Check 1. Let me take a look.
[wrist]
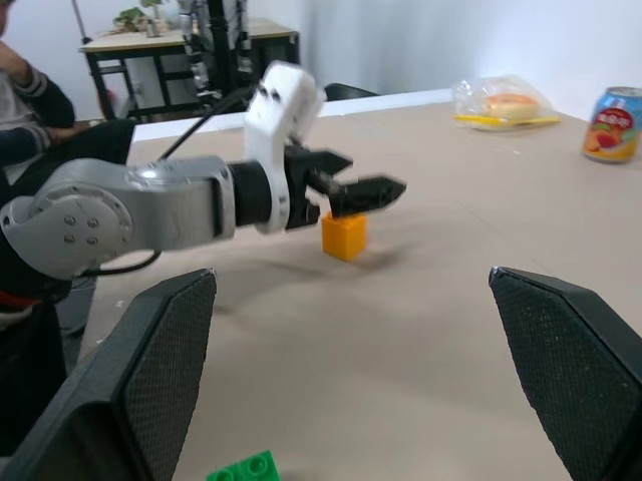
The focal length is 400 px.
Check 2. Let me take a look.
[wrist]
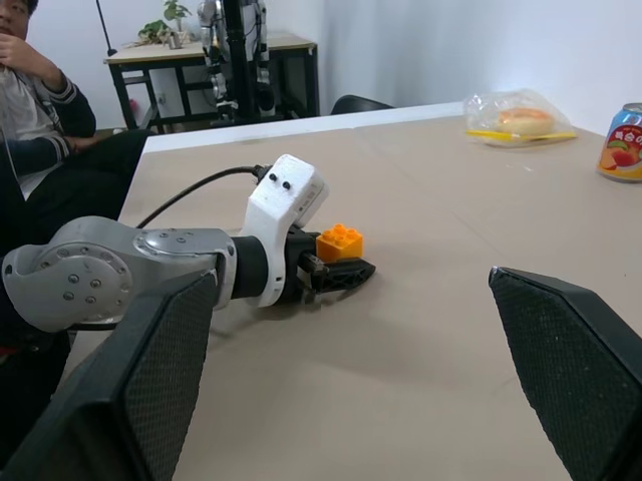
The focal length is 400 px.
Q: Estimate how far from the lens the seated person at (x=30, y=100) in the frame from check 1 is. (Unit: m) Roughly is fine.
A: 1.21 m
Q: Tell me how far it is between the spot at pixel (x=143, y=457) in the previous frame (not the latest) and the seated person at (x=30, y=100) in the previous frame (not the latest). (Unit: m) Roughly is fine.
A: 1.51 m
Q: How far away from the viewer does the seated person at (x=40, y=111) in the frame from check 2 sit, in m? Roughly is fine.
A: 1.24 m
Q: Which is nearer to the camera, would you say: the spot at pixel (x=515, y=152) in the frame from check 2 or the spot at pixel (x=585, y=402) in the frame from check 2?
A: the spot at pixel (x=585, y=402) in the frame from check 2
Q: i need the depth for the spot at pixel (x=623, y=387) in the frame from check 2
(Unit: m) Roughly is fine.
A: 0.06 m
